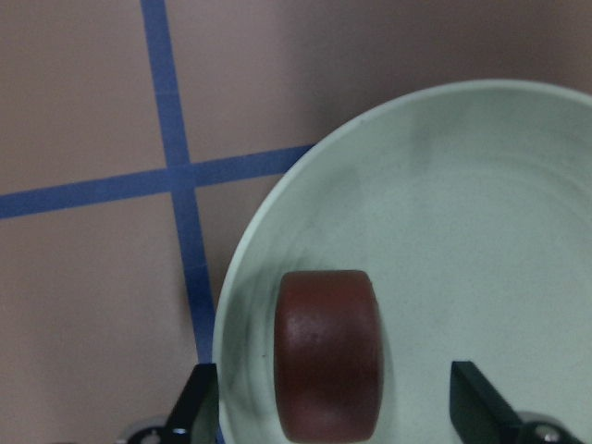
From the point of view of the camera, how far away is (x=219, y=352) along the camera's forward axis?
0.151 meters

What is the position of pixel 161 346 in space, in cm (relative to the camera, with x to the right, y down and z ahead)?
(-5.8, 5.2, 17.8)

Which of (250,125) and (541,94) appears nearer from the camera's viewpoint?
(541,94)

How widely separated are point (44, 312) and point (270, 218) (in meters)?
0.107

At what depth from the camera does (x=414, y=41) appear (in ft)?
0.567

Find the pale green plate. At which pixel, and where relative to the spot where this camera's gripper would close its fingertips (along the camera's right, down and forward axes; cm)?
(462, 203), offset (5.4, -6.5, 1.2)

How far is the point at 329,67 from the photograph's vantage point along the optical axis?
17.3cm

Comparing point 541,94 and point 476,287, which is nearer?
point 541,94

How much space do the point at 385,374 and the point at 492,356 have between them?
45 millimetres

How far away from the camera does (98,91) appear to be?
0.571 feet

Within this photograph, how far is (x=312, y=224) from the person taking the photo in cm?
16.8

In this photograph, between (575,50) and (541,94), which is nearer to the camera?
(541,94)

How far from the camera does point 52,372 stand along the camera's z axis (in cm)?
17.9

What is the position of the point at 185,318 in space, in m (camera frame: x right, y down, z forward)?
(-0.048, 0.040, 0.178)

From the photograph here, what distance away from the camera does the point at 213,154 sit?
0.175 m

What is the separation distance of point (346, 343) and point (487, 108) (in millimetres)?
97

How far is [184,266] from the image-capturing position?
17.7cm

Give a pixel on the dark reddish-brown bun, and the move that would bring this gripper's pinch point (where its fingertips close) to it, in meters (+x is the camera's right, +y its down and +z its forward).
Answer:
(329,357), offset (-0.002, -0.015, -0.023)

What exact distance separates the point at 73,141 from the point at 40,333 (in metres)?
0.081
